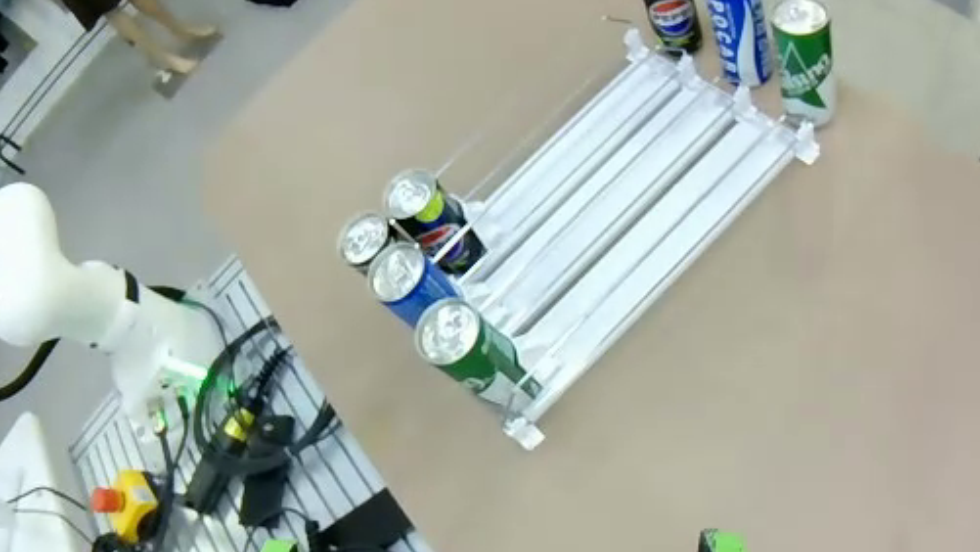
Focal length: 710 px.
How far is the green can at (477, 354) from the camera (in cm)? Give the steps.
Real size: about 4.7 cm
Edge pixels: (456, 381), (498, 331)
Size in the image = sqrt((498 - 456)^2 + (381 - 331)^2) = 65 px
Depth = focal length * real size / size in the image = 710 * 4.7 / 65 = 51.3 cm
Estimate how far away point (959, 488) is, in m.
0.46
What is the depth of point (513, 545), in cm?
57.7
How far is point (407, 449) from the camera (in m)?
0.65
